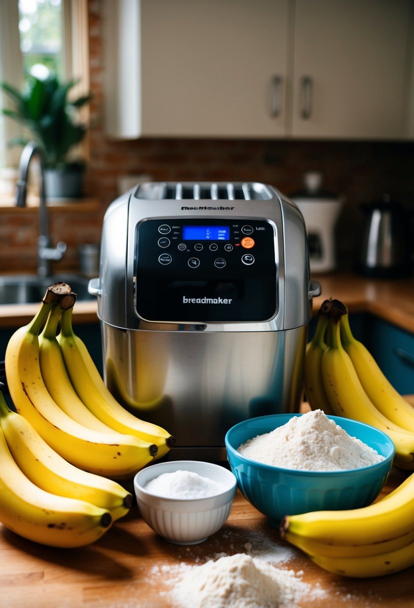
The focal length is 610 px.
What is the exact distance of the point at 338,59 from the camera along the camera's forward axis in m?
2.31

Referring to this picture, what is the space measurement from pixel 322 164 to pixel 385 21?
0.65 metres

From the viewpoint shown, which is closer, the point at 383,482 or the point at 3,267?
the point at 383,482

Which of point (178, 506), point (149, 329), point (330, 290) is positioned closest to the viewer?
point (178, 506)

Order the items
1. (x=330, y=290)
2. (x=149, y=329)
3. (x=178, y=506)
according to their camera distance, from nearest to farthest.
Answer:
(x=178, y=506) < (x=149, y=329) < (x=330, y=290)

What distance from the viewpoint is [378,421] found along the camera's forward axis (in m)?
0.93

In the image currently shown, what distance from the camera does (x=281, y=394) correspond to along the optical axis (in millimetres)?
933

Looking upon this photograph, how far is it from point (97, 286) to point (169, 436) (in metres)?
0.30

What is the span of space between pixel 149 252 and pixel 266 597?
0.50 metres

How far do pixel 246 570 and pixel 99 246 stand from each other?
204 cm

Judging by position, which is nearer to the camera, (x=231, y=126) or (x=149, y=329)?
(x=149, y=329)

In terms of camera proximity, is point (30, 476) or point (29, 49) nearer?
point (30, 476)

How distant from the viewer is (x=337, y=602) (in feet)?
2.10

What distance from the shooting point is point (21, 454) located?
77cm

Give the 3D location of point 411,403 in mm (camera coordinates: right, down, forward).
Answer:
(406, 197, 1208)

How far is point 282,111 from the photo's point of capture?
2.31 m

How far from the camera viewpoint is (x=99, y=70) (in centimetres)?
251

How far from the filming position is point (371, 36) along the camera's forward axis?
2.32m

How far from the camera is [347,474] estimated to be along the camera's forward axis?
27.7 inches

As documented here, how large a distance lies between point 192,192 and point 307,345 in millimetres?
349

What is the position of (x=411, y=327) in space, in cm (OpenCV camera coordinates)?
(62, 7, 185)

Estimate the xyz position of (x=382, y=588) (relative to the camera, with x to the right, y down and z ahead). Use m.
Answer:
(0.19, 0.31, 0.66)

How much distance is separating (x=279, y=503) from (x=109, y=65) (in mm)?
2194
